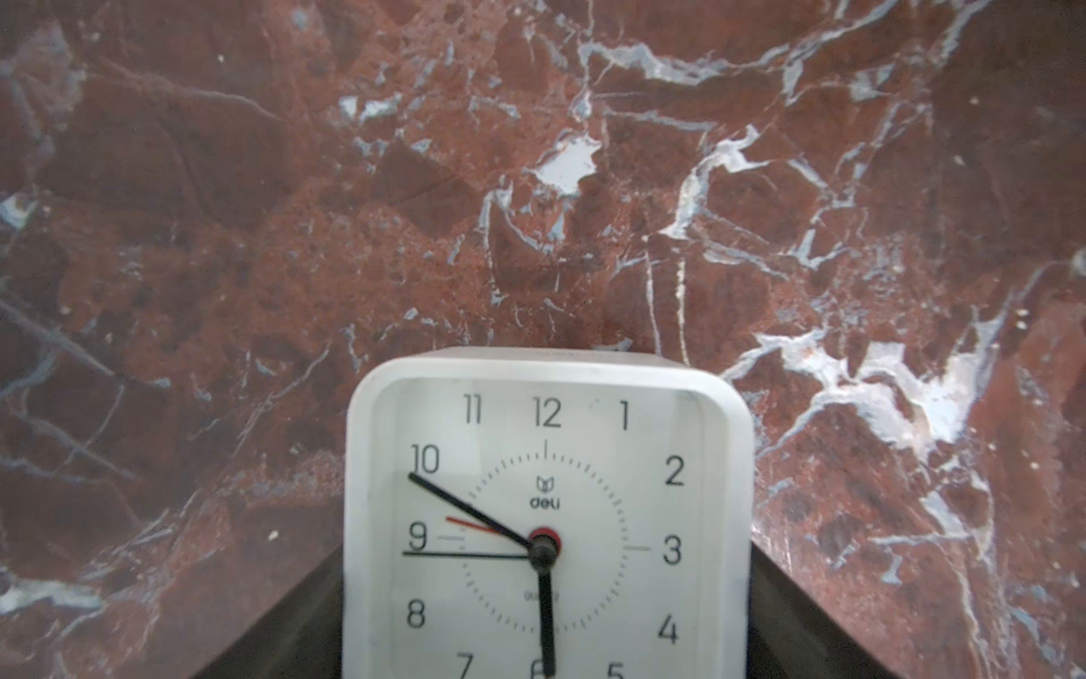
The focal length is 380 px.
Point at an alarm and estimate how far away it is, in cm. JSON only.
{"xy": [545, 516], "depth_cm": 8.7}
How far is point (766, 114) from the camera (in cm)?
12.1
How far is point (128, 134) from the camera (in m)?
0.12
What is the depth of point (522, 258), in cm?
12.0
